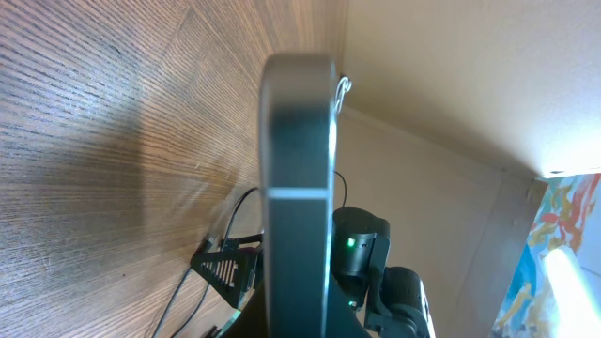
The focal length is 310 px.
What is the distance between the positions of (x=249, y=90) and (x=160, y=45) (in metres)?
0.15

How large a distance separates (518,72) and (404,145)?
0.53m

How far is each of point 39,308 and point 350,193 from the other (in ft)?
3.18

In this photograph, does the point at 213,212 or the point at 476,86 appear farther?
the point at 476,86

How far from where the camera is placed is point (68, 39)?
0.399 ft

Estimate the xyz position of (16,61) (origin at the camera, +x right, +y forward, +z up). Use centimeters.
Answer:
(-10.2, 10.8, 3.9)

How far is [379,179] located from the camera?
1.07m

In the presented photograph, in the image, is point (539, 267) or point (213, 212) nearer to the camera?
point (213, 212)

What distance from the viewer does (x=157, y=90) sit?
0.18 meters

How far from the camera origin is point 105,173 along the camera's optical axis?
0.17 metres

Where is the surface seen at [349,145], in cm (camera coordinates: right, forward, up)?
(17.5, 110.0, 9.0)

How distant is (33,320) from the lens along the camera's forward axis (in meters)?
0.17

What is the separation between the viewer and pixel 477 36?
51.1 cm

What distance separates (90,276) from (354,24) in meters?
0.62

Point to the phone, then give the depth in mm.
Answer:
(300, 188), 53 mm

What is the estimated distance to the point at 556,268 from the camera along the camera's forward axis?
7.617ft

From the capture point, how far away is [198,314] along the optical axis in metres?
0.49

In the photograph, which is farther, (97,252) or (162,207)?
(162,207)
